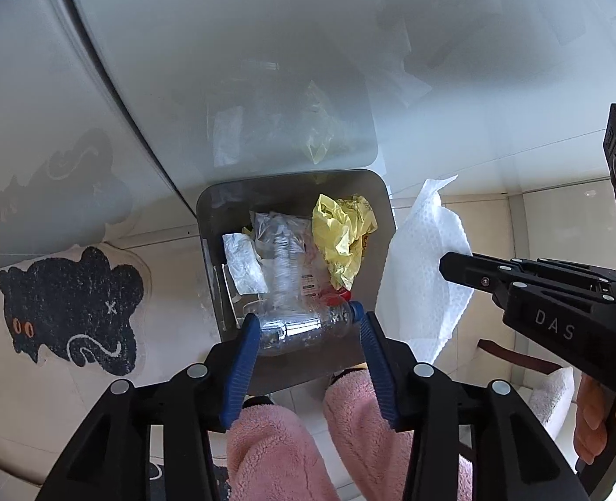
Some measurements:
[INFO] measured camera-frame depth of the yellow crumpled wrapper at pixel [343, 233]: 29 cm
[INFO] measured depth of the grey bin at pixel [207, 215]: 25 cm
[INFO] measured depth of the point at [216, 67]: 8 cm
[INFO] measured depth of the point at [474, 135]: 19 cm
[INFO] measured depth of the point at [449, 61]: 9 cm
